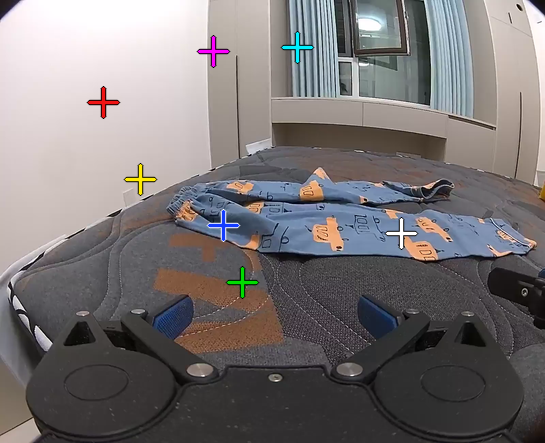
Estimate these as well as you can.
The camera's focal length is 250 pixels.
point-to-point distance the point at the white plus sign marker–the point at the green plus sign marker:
0.219 m
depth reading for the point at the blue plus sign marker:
0.334 m
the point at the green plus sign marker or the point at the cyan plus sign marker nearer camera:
the point at the green plus sign marker
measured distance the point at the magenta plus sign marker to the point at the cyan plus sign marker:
0.783 m
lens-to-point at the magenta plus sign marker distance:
1.705 m
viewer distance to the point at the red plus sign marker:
1.022 m
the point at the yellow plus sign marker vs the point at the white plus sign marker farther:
the point at the yellow plus sign marker
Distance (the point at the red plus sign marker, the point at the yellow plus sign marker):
0.571 m
